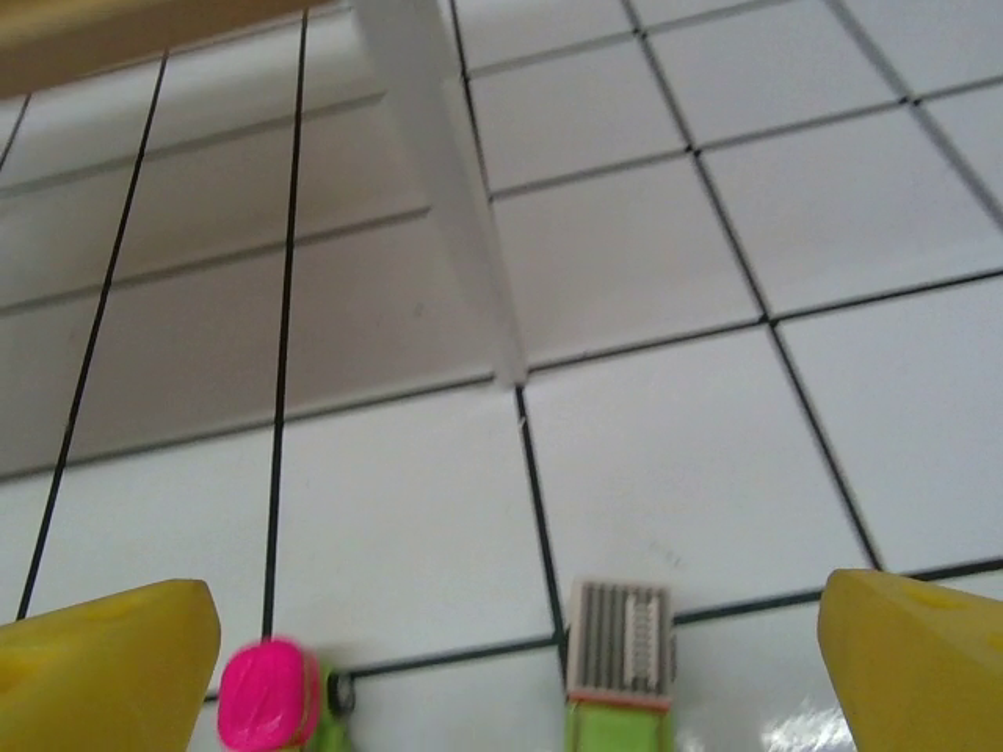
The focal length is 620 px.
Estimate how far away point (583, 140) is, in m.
0.31
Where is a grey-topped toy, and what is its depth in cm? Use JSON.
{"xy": [619, 650], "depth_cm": 15.7}
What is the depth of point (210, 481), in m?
0.25
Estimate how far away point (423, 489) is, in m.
0.23
